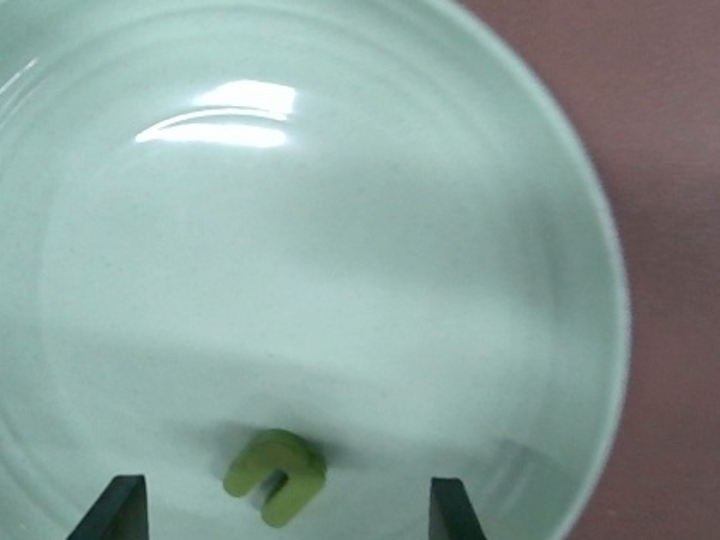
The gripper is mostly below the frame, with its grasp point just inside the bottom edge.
Q1. What distance lies between the plate at (x=216, y=186) and the tips of the gripper?
A1. 3.6 inches

